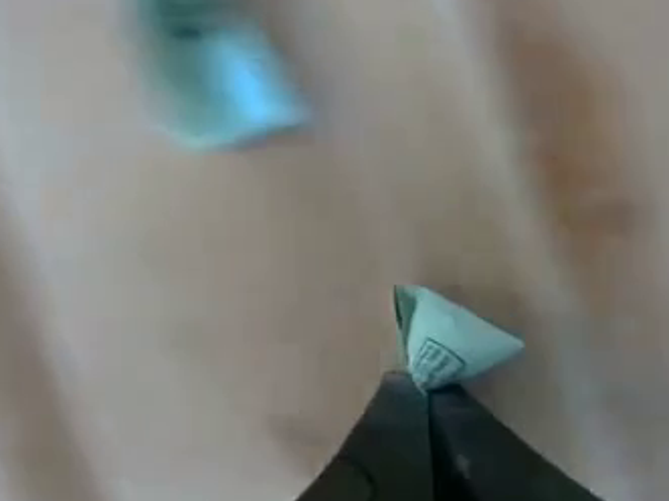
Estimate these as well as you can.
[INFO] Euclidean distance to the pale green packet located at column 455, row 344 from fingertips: 16 mm
